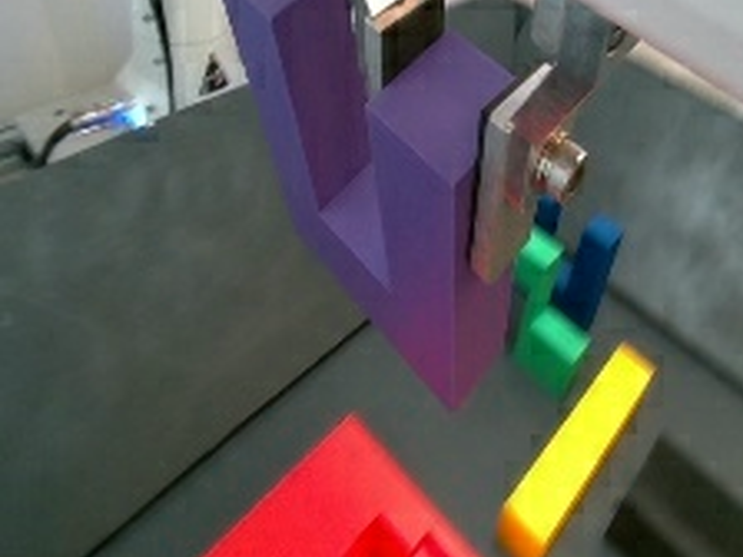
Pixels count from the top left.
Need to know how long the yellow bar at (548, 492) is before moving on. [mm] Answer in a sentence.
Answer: Lengthwise, the yellow bar at (548, 492) comes in at around 203 mm.
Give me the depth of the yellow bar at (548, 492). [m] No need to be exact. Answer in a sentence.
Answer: Along the camera's viewing axis, the yellow bar at (548, 492) is 0.41 m out.
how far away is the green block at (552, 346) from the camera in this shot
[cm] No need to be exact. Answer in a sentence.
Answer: From the lens, the green block at (552, 346) is about 50 cm away.
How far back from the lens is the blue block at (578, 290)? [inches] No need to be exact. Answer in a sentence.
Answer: In camera coordinates, the blue block at (578, 290) has a depth of 22 in.
